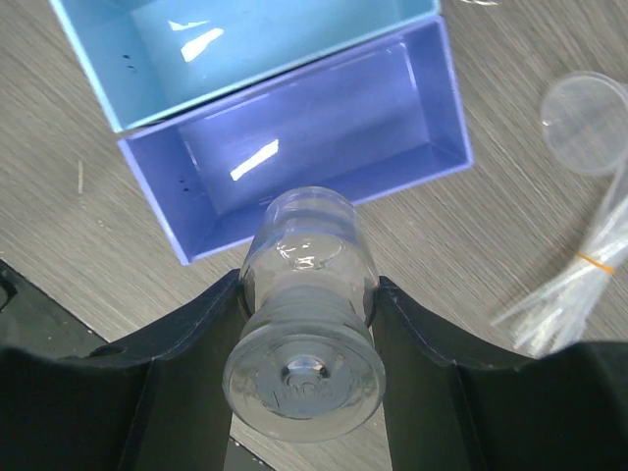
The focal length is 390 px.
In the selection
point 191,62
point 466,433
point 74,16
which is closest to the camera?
point 466,433

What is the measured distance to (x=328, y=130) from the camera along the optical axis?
260mm

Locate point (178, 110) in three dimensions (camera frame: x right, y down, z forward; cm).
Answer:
(-6.9, -6.2, 19.1)

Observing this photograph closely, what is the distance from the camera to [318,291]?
11.0cm

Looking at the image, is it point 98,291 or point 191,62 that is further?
point 98,291

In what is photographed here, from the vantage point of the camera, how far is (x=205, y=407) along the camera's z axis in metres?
0.085

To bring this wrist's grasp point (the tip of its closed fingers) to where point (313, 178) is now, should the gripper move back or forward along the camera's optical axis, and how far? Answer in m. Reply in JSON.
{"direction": "forward", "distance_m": 0.122}

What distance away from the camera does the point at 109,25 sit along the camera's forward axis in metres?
0.208

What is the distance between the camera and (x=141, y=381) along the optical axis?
0.180 ft

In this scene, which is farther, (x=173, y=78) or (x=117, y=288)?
(x=117, y=288)

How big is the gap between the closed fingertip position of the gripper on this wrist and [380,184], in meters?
0.089

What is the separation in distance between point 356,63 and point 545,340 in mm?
240

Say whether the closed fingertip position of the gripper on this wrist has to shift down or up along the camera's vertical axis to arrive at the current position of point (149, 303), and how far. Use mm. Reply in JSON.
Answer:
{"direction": "down", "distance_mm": 38}

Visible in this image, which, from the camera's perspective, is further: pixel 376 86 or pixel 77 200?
pixel 77 200

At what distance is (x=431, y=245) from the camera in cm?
28.8

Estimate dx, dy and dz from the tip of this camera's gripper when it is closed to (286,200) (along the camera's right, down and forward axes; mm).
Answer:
(-9, -32, 6)

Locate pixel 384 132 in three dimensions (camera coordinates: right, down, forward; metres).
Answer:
(0.046, -0.069, 0.260)

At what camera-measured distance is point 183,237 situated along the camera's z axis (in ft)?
0.712

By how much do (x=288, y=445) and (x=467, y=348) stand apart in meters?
0.337

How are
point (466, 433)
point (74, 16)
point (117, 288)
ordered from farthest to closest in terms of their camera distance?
point (117, 288) > point (74, 16) > point (466, 433)

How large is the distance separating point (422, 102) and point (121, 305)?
27.7cm

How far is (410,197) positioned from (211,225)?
0.463 ft

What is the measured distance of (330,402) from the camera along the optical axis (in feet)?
0.306

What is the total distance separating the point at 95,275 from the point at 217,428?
0.256m

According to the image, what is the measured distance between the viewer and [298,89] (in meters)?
0.251

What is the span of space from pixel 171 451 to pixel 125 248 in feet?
0.837

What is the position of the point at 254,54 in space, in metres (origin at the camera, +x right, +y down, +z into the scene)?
(-0.039, -0.116, 0.245)
